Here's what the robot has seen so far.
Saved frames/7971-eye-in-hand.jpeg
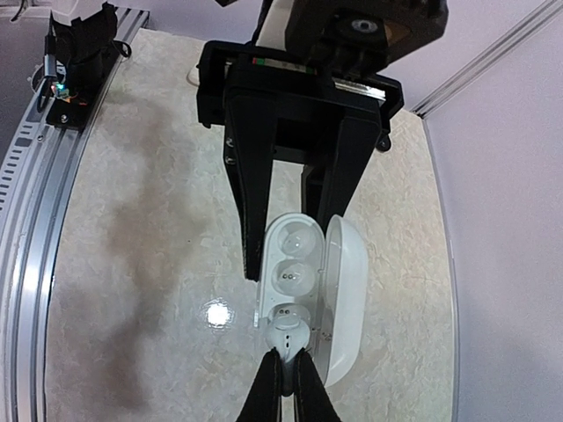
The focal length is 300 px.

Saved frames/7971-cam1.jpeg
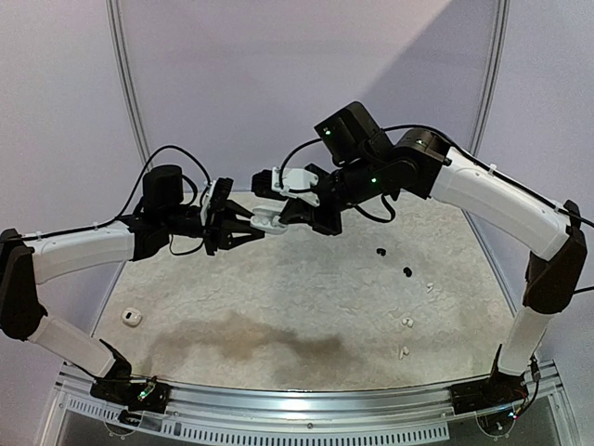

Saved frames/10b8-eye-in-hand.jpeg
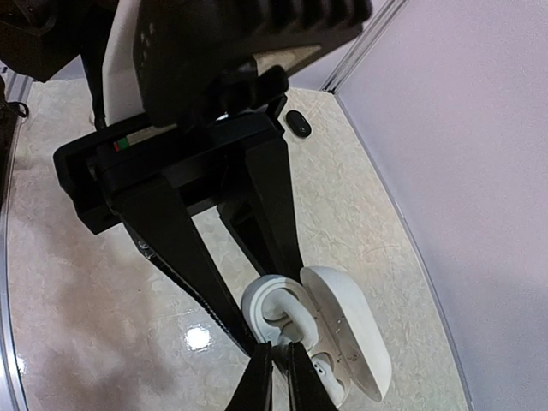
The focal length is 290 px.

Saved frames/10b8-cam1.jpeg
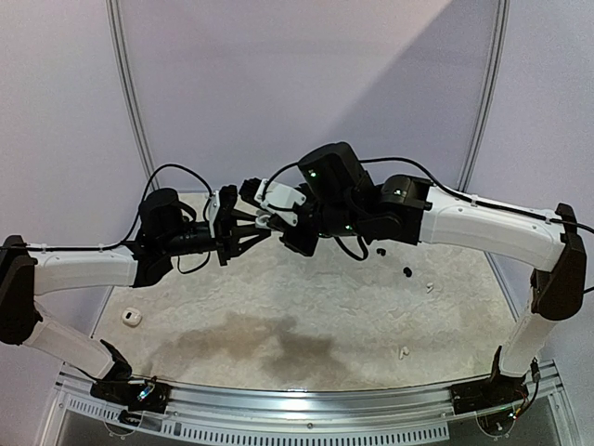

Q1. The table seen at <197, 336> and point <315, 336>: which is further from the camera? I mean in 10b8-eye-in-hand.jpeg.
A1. table seen at <197, 336>

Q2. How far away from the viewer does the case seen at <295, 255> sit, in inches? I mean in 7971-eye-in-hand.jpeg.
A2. 4.5

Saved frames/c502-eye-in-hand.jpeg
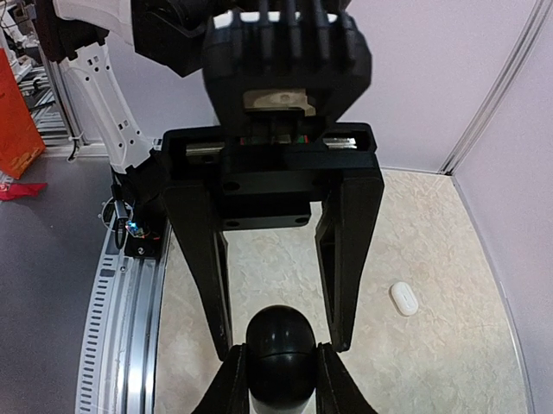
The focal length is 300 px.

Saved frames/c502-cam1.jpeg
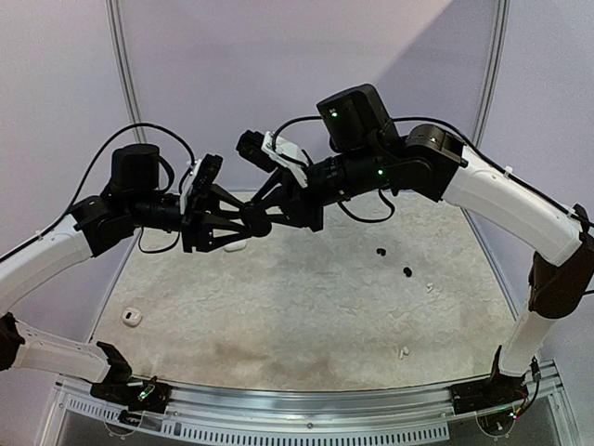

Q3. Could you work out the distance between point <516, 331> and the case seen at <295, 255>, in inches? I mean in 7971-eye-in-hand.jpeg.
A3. 22.7

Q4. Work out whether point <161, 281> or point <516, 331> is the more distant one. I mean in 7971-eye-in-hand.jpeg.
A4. point <516, 331>

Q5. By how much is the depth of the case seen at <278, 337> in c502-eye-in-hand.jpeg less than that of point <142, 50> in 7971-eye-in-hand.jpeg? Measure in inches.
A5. 14.4

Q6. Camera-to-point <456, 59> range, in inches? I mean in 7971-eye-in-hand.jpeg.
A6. 22.7

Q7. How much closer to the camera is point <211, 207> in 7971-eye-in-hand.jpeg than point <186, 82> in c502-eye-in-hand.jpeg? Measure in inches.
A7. 5.4

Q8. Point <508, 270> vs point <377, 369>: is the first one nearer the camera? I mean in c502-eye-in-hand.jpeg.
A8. Nope

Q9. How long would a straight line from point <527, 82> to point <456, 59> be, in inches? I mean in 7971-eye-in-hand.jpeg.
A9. 7.4

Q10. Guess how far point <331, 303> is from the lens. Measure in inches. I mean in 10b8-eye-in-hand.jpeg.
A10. 3.6

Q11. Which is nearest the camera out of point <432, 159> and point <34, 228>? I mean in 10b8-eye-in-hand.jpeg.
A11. point <34, 228>

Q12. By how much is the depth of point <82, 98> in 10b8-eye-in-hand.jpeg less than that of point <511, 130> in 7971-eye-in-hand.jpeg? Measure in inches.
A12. 3.2

